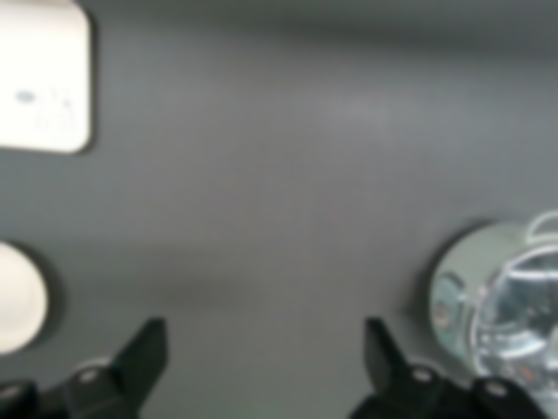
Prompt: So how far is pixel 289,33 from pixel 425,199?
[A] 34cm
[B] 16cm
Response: A

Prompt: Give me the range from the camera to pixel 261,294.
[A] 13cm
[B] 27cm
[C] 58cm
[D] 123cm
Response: C

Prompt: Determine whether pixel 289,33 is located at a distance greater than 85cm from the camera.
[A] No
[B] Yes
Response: A

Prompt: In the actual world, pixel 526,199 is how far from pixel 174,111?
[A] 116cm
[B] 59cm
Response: B

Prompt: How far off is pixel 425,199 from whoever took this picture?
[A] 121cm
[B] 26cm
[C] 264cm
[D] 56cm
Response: D

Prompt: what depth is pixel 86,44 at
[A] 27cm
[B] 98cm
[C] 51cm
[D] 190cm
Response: C

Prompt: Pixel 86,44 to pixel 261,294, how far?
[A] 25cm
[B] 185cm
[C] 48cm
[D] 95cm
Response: C

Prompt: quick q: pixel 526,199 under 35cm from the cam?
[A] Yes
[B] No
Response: B

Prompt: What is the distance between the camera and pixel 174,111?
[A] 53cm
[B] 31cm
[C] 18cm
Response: A

